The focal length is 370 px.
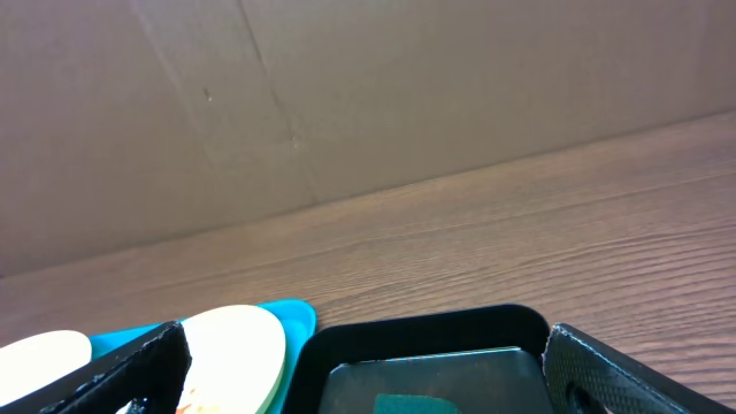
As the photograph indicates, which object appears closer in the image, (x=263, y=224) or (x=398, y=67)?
(x=398, y=67)

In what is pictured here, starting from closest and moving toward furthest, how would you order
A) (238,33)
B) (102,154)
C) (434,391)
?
(434,391), (238,33), (102,154)

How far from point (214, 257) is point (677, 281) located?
574 mm

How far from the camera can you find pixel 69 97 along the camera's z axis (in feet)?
1.940

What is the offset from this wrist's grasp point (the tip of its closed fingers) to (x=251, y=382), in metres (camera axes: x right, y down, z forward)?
(-0.100, 0.122, 0.234)

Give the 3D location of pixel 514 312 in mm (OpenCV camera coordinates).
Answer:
(111, 79, 275)

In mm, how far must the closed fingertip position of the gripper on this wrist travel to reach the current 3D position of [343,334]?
227

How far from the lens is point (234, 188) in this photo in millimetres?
648

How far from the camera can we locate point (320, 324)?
38.1 cm

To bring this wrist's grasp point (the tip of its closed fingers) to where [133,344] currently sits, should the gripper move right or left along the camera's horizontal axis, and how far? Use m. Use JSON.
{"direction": "left", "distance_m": 0.048}

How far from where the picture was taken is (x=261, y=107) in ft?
1.897

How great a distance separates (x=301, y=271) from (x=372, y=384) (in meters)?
0.211

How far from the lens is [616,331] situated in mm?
279

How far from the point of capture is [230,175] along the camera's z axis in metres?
0.638

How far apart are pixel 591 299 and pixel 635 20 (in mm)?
404

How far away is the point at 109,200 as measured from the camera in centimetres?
68.3

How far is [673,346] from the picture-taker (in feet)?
0.845

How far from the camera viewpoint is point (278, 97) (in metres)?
0.569

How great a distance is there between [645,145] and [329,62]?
1.513 feet

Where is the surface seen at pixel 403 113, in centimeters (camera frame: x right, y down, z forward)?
(5.8, -14.0, 56.6)

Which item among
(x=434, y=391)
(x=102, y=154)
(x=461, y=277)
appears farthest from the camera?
(x=102, y=154)

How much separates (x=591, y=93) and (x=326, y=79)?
1.265ft

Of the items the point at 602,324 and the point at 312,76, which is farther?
the point at 312,76

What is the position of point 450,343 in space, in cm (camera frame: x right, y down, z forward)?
(6.8, 11.0, 29.6)

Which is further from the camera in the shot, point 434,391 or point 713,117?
point 713,117

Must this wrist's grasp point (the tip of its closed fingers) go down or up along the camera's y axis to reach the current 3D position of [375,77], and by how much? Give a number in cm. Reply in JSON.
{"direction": "up", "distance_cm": 22.2}

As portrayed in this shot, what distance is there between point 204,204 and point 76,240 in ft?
0.991
